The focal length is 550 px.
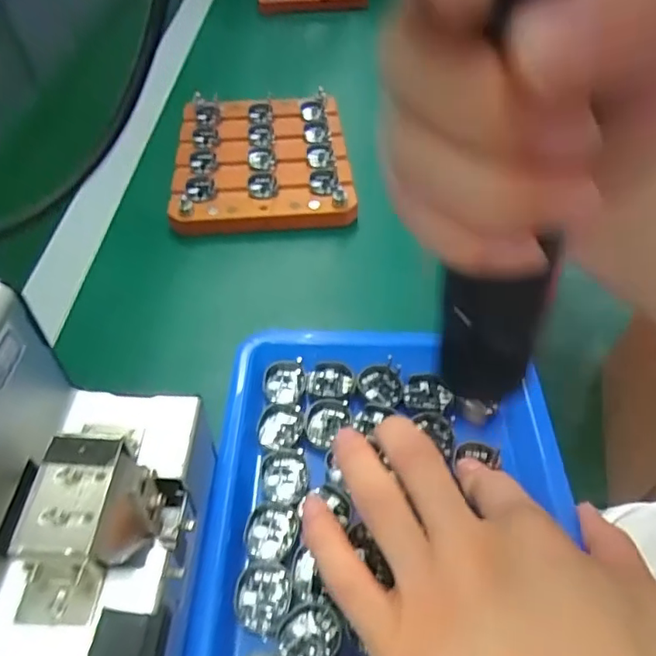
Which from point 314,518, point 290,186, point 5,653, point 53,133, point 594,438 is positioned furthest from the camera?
point 594,438

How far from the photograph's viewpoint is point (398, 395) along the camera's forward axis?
32.5 cm

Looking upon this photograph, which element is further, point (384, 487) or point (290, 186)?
point (290, 186)

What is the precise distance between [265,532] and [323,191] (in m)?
0.278

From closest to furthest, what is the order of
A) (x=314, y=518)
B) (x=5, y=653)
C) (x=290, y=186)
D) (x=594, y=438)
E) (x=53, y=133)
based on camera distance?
(x=5, y=653) < (x=314, y=518) < (x=290, y=186) < (x=53, y=133) < (x=594, y=438)

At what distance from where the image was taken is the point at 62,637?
0.582 ft

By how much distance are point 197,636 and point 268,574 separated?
3.9 centimetres

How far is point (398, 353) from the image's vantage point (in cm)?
33.2

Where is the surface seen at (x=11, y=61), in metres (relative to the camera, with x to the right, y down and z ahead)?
(-0.942, -0.792, 1.647)

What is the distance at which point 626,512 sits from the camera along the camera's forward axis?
1.362 ft

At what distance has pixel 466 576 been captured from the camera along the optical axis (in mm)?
195

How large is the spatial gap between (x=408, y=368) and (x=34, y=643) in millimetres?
222

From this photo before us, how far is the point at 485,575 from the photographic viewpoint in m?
0.193

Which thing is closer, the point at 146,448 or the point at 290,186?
the point at 146,448

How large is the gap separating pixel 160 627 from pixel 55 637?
0.033 metres

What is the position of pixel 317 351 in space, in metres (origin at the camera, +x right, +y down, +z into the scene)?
(-0.006, 0.014, 0.335)

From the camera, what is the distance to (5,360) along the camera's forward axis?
0.628 feet

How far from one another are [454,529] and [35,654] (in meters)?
0.146

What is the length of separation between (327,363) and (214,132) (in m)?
0.284

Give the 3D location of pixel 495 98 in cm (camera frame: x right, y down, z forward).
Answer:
(3.6, -4.9, 11.9)

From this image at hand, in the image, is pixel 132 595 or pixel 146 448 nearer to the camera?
pixel 132 595

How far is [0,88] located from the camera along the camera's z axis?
5.688 ft

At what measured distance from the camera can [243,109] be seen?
1.745 ft
